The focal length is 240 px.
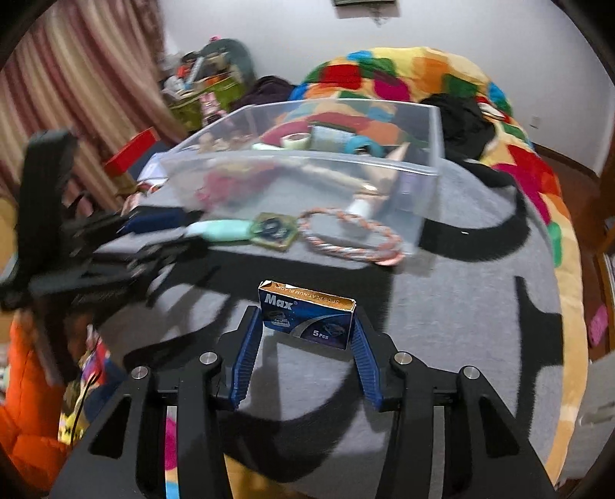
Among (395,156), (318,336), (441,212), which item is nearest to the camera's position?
(318,336)

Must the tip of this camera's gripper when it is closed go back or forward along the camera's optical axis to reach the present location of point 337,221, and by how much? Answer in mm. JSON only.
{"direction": "forward", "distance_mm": 31}

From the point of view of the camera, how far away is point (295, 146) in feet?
0.868

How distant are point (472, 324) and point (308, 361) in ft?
0.344

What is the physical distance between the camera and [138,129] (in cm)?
130.5

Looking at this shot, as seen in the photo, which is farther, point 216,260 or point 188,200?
point 188,200

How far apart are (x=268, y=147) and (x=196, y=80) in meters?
1.766

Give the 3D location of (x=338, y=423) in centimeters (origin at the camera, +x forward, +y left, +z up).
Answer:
(9.8, -1.9, -8.6)

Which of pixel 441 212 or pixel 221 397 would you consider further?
pixel 441 212

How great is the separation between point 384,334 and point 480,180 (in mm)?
211

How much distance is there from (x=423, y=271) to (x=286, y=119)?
0.255m

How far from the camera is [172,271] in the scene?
19.5cm

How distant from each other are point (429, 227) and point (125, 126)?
1976mm

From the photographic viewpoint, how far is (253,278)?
17.2cm

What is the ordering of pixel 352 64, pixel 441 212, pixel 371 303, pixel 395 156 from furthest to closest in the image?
pixel 352 64
pixel 395 156
pixel 441 212
pixel 371 303

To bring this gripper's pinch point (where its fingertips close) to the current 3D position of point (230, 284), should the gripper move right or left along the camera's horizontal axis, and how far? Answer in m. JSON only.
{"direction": "left", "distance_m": 0.055}

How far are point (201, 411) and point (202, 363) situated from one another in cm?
2.1

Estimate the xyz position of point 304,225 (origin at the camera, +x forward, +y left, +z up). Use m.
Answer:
(0.171, -0.001, 0.021)

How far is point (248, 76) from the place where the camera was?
4.605 feet

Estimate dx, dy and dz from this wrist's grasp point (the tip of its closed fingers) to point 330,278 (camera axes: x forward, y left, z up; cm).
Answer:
(3.0, -1.8, 2.1)

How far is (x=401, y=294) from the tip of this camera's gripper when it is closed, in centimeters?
6.4

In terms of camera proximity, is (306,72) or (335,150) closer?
(335,150)

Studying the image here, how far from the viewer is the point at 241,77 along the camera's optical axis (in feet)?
4.528

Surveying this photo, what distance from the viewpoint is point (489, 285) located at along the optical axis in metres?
0.129

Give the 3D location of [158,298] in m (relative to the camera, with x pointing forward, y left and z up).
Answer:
(0.176, 0.124, -0.038)

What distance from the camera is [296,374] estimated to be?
0.120 metres

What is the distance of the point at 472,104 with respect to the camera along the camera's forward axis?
47.3 centimetres
